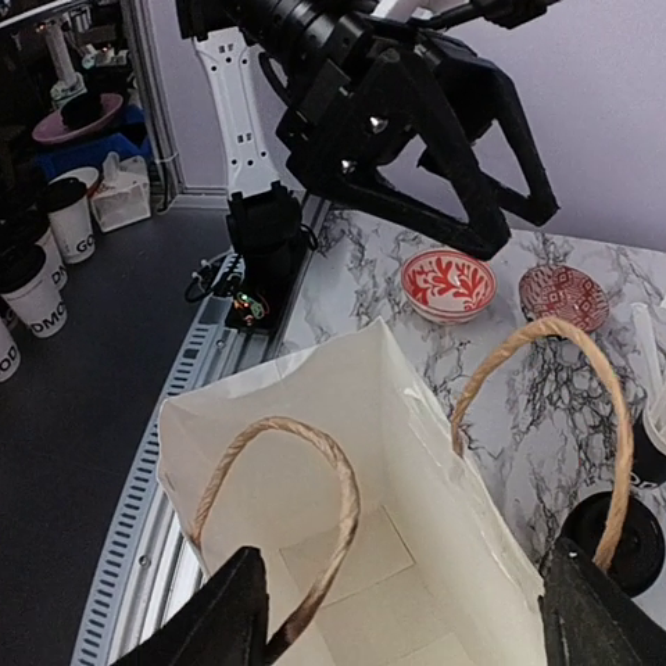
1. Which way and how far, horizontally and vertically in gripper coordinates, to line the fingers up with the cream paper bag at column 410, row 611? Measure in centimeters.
right: 0.8 centimeters / down: 29.8 centimeters
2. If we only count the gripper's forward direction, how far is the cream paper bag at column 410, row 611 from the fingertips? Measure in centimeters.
16.5 centimeters
